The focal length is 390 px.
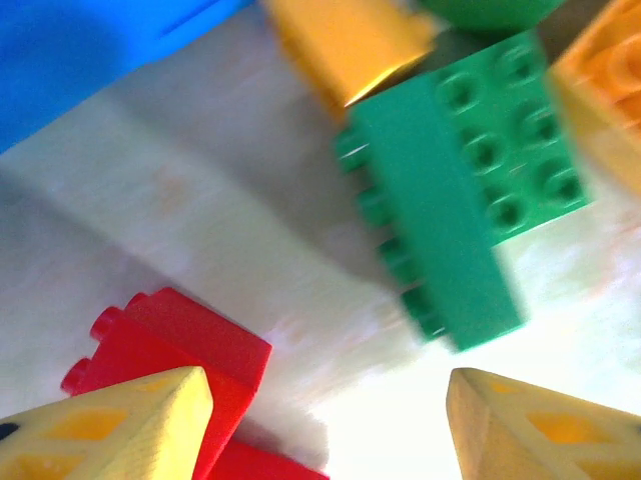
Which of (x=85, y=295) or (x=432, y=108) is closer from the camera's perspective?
(x=432, y=108)

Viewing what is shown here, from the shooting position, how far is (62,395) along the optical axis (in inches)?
4.97

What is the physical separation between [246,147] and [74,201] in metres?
0.06

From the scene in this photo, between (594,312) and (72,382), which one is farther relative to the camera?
(594,312)

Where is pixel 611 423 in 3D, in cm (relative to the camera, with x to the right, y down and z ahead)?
(4.8, 3.0, 6.4)

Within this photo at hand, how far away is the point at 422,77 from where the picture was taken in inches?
3.47

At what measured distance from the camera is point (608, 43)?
0.314ft

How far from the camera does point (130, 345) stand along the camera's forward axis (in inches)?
3.70

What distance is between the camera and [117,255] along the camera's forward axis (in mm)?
122

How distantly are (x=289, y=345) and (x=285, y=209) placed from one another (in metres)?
0.04

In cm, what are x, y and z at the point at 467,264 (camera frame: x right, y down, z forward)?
(3.4, 0.6, 9.1)

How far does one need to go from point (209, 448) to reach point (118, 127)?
0.310ft

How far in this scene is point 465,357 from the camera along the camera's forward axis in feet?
0.41

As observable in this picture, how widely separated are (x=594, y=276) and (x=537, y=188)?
0.152ft

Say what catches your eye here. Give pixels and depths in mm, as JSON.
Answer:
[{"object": "red brick", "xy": [170, 340], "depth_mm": 97}, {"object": "green brick", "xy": [461, 200], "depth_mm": 90}]

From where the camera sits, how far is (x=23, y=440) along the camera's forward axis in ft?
0.20

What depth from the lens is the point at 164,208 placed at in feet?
0.40
